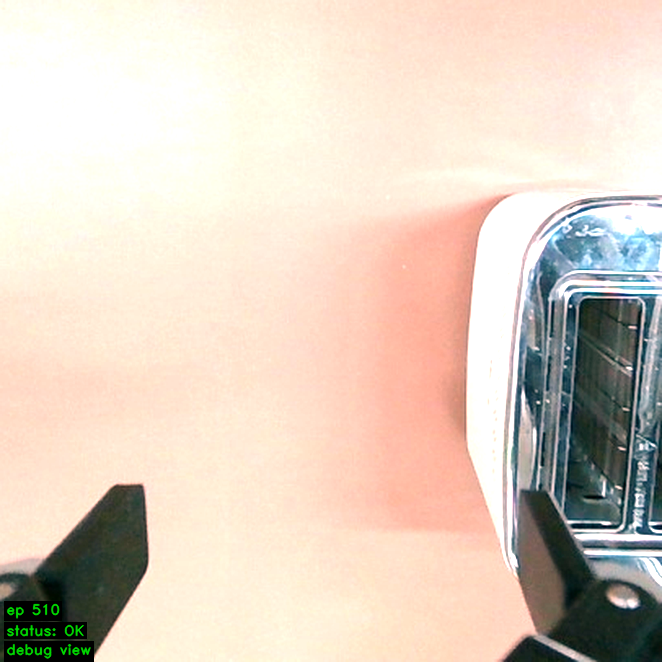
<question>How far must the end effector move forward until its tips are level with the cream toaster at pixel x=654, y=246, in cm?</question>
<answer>18.1</answer>
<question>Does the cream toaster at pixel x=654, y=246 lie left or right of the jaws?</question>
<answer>right</answer>
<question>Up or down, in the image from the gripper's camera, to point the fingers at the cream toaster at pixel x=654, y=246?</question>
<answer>up</answer>
